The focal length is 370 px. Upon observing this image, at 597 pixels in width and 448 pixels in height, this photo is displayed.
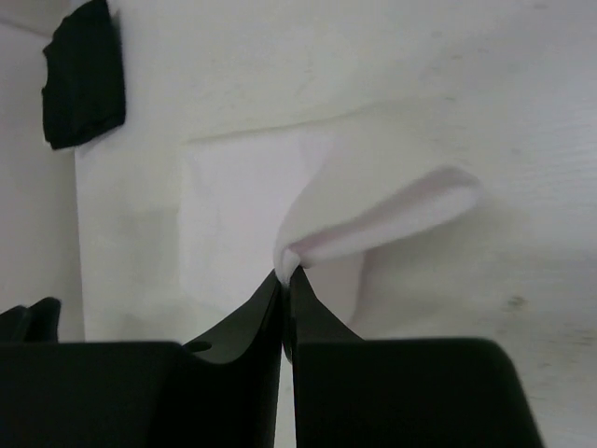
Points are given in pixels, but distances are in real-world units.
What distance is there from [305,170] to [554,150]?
0.541 feet

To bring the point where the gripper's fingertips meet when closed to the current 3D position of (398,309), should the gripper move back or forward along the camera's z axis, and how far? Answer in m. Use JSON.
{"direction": "forward", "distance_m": 0.091}

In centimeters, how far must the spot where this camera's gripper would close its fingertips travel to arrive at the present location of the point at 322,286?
12.7

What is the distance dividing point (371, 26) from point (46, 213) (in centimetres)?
72.0

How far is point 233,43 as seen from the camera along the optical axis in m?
0.348

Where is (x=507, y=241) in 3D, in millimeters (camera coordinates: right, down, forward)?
(111, 7, 195)

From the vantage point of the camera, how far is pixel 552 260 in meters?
0.182

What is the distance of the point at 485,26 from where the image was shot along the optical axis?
199mm

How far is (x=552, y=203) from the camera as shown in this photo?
0.181 meters

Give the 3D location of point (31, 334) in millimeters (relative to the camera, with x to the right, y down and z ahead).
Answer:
(-224, 89, 302)

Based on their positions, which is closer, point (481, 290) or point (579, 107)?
point (579, 107)

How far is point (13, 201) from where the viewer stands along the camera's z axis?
670mm

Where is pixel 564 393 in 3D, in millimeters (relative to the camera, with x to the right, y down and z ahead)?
(132, 83, 180)

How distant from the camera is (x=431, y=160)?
0.220 metres

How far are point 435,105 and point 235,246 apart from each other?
21.8 cm

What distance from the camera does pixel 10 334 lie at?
266mm

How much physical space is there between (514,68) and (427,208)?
86 millimetres

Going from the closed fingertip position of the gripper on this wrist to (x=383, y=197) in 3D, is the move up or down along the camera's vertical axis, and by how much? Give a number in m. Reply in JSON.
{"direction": "up", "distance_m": 0.039}

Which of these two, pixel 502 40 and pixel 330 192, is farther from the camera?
pixel 330 192

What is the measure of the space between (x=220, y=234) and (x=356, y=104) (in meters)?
0.192

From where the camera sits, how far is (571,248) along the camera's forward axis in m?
0.176

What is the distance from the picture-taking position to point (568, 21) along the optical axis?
174 mm

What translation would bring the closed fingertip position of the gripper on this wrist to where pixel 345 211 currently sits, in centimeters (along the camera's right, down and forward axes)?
(3.7, -3.0, 11.0)

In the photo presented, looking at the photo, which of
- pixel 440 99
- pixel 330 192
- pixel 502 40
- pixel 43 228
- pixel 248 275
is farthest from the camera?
pixel 43 228

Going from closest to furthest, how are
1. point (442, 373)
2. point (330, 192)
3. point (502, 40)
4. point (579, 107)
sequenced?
1. point (442, 373)
2. point (579, 107)
3. point (502, 40)
4. point (330, 192)

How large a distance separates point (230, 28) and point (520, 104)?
27.5 cm

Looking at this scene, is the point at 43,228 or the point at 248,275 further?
the point at 43,228
